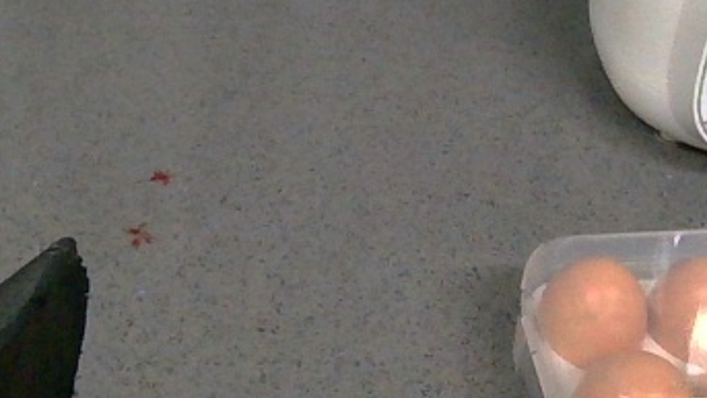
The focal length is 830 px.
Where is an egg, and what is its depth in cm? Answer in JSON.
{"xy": [592, 302], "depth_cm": 31.6}
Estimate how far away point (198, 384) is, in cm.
33.8
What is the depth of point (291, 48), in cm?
59.6
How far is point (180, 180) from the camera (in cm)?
45.4
